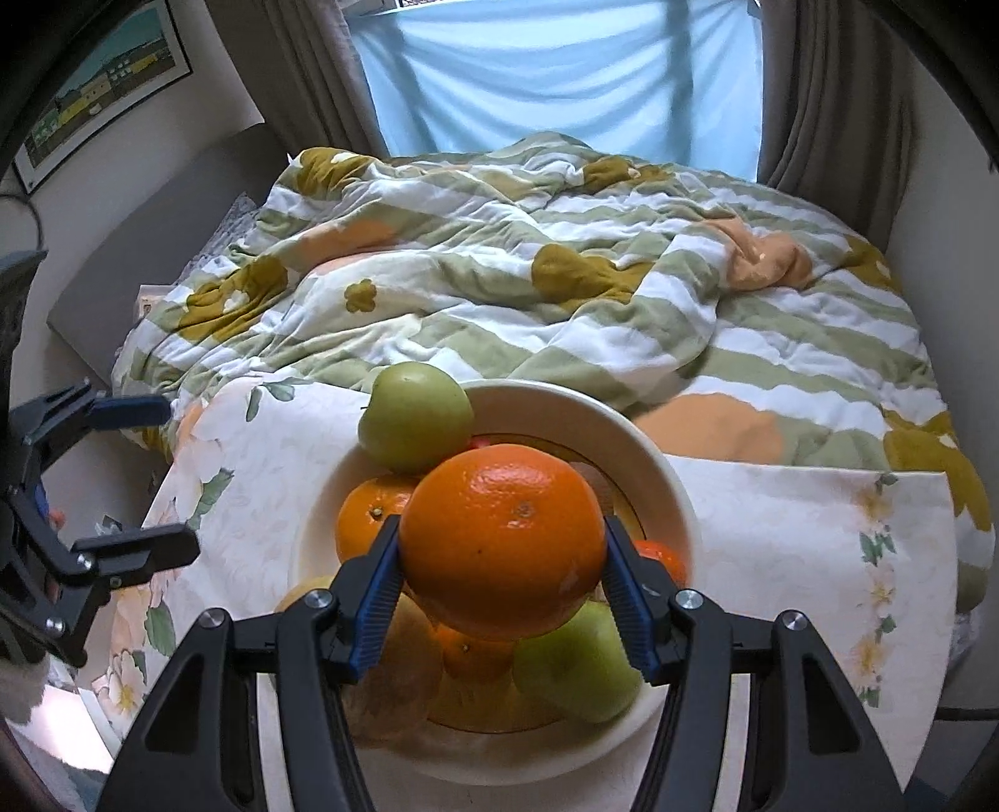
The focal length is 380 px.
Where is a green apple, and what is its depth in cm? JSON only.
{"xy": [414, 424], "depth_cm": 16.5}
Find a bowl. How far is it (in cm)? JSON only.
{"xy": [567, 424], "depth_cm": 20.2}
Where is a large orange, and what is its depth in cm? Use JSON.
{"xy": [501, 531], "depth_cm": 8.8}
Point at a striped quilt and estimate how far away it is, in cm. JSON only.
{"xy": [709, 305], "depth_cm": 48.1}
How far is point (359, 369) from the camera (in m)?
0.56
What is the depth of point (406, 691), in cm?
10.2
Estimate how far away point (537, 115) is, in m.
0.95
